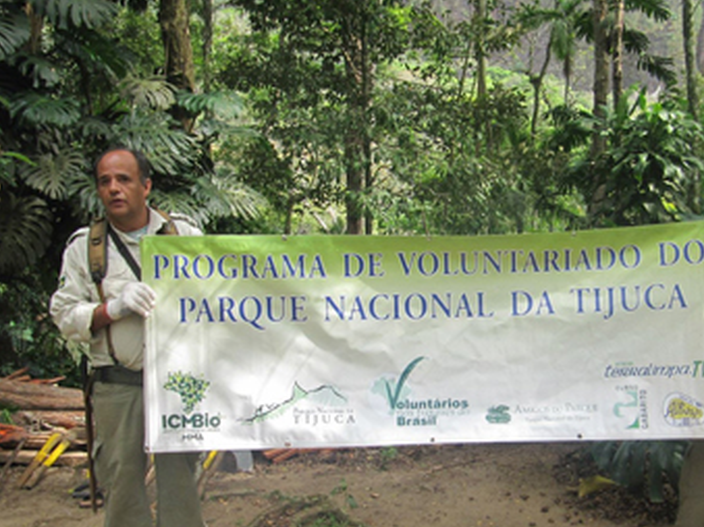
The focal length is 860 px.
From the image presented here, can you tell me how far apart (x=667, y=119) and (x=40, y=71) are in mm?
4827

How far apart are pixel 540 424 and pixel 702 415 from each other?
0.69 meters

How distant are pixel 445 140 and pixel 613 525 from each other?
4552 millimetres

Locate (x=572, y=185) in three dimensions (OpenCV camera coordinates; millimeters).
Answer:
(1473, -522, 5650)

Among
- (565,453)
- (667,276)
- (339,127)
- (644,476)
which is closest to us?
(667,276)

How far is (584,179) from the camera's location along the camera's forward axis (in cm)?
539

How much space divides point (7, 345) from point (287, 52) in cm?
377

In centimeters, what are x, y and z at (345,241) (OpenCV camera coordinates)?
(-2, -9, 384)

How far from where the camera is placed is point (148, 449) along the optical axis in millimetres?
3663

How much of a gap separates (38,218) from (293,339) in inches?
166

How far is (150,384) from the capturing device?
12.1 ft

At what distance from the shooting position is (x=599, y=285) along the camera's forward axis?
3.74 metres

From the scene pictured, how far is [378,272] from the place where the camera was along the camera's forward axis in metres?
3.85

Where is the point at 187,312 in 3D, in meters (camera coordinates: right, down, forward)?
(-0.70, 0.22, 3.80)

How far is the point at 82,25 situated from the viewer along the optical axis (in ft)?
25.2

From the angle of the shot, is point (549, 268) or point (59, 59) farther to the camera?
point (59, 59)

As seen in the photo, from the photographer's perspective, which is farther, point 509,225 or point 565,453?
point 509,225

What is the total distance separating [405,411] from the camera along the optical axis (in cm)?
377

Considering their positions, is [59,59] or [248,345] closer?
[248,345]

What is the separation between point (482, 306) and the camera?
381cm

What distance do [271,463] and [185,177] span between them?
2.68 m

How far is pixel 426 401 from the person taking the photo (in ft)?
12.4

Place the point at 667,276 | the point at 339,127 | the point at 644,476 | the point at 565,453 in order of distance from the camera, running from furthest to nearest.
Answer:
the point at 339,127
the point at 565,453
the point at 644,476
the point at 667,276
